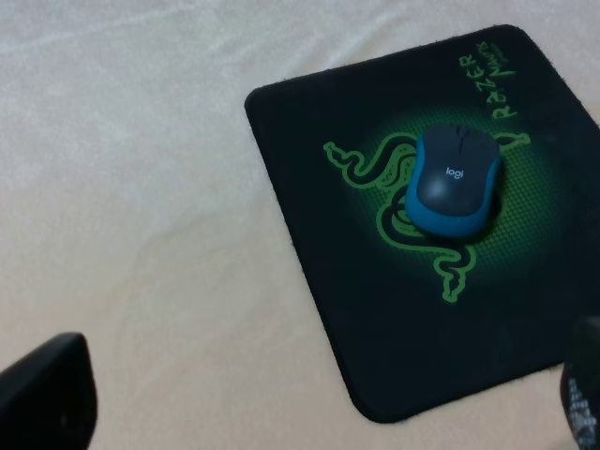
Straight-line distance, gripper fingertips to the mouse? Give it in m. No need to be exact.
~0.28 m
